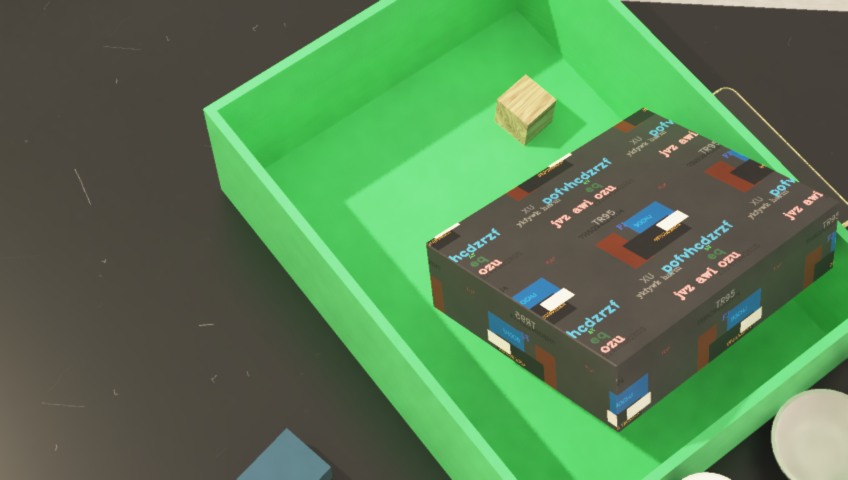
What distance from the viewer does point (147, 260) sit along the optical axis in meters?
1.094

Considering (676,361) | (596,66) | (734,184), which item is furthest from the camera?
(596,66)

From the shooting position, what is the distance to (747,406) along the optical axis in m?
0.924

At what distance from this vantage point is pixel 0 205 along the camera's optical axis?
111.2cm

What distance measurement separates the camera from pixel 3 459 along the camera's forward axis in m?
1.022

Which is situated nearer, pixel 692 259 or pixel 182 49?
pixel 692 259

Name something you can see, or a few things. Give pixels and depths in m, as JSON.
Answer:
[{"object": "block", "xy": [525, 110], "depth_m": 1.118}]

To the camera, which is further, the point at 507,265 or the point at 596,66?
the point at 596,66

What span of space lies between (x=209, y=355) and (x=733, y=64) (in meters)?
0.492

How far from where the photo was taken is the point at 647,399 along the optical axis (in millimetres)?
893

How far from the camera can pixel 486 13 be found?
1171 millimetres

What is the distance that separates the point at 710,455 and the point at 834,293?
156 mm

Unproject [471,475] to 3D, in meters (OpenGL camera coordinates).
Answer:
(0.032, -0.159, -0.965)

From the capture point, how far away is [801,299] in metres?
1.075

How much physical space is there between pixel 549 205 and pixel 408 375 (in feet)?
0.499

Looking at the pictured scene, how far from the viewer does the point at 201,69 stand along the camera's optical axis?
1.171 meters

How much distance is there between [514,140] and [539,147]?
2.1 cm

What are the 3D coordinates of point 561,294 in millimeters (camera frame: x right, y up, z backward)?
(87, -35, -907)
